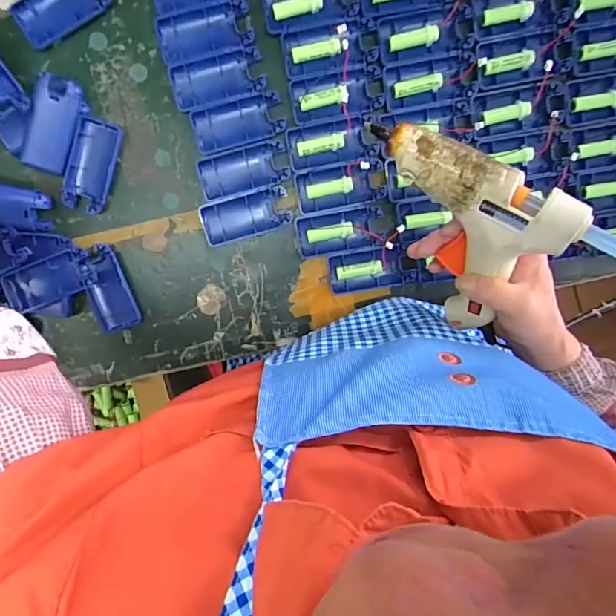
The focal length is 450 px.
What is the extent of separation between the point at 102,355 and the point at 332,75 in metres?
0.39

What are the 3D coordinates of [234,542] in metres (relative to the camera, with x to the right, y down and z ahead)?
(-0.034, 0.110, 0.211)

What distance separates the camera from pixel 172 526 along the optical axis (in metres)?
0.21

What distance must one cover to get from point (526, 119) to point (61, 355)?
568mm

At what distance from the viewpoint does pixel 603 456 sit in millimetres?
254

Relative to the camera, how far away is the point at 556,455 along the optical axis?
0.26m

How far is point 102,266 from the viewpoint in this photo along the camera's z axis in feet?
1.58

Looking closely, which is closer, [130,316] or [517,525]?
[517,525]

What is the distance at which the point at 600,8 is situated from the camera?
0.45m

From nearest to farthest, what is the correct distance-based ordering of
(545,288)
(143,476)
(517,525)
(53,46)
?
(517,525) → (143,476) → (545,288) → (53,46)

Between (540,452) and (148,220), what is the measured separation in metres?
0.42

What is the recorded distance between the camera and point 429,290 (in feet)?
1.64

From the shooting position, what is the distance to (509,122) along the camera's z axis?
467mm

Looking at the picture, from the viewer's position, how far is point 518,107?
46.0 centimetres

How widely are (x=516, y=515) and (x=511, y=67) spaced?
43.7 cm

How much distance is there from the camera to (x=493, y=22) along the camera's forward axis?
0.45 m

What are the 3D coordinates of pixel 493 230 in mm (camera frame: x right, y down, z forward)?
(132, -56, 322)

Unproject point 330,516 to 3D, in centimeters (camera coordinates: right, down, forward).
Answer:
(0.9, 8.5, 18.4)

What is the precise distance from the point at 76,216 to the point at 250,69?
9.52 inches

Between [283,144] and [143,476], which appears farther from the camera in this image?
[283,144]

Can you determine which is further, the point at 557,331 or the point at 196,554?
the point at 557,331

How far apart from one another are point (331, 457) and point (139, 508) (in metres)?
0.10

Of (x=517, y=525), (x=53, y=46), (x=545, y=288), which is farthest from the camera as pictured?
(x=53, y=46)
